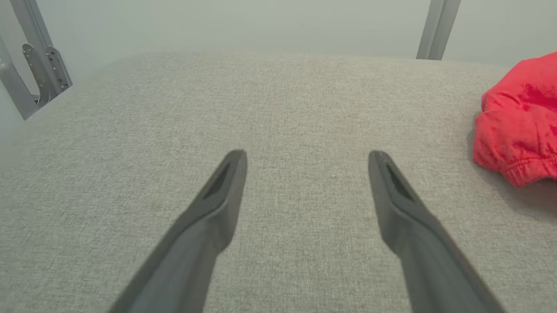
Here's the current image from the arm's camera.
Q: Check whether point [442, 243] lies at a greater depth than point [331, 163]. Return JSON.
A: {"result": false}
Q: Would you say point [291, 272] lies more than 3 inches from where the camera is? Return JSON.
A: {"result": true}
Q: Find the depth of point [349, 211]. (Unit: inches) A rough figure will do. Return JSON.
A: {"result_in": 8}
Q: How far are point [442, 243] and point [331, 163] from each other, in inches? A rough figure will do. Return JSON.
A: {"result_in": 7}
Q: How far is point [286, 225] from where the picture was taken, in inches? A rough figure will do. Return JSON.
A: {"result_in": 8}
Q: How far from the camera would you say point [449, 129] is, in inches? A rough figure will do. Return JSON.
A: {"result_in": 11}
